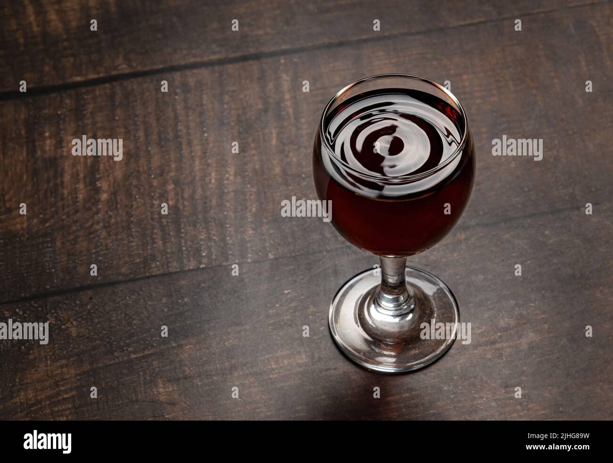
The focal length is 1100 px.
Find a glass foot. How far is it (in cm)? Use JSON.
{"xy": [393, 326], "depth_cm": 55.9}
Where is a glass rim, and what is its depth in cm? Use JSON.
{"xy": [399, 177], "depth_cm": 46.1}
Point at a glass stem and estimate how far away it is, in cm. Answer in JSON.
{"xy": [394, 288], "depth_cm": 55.0}
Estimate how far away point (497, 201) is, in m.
0.576
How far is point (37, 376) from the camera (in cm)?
54.1
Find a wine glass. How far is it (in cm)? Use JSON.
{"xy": [393, 214], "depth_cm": 47.1}
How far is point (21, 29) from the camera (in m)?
0.659
